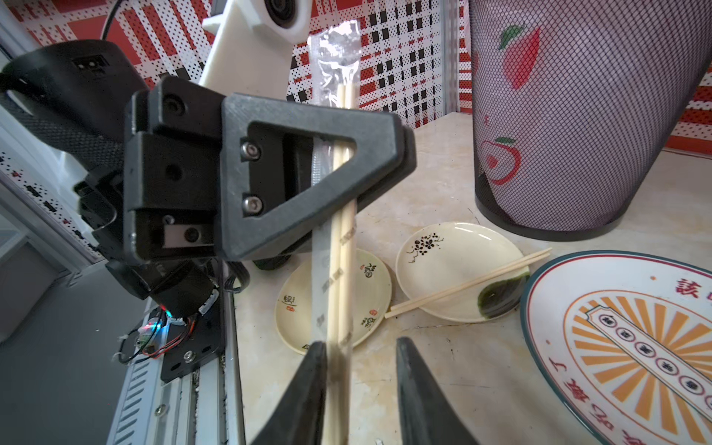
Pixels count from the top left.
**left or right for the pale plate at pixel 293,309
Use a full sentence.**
With respect to the fingers, the pale plate at pixel 293,309 is located on the left.

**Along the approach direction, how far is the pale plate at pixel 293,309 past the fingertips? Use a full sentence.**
The approach depth from the fingertips to the pale plate at pixel 293,309 is about 7.0 inches.

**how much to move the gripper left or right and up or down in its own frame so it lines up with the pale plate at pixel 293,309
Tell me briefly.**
Shift 3.4 inches to the left and 6.2 inches down.

